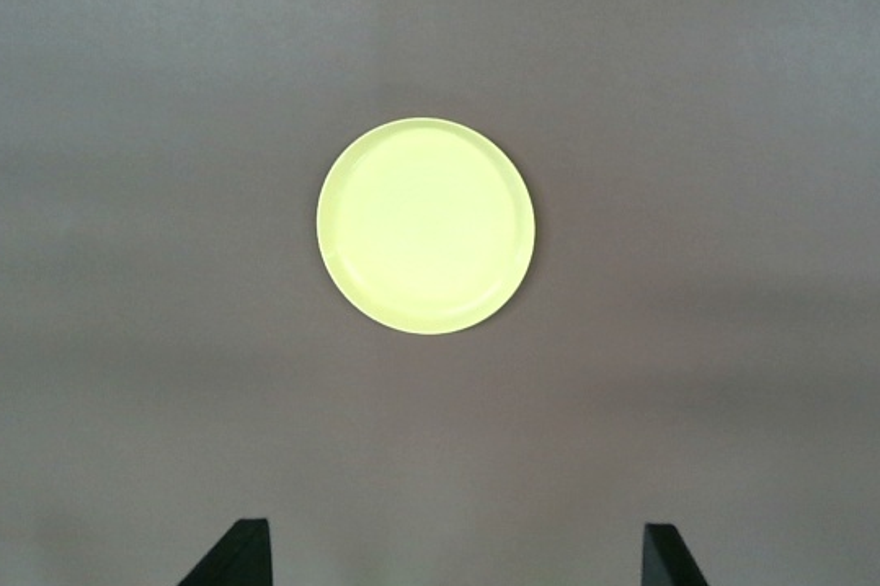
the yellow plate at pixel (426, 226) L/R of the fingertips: left
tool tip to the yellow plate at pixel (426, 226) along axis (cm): 39.9
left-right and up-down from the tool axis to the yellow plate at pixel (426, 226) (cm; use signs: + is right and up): -5.4, 8.7
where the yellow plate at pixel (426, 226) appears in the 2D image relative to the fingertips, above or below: above
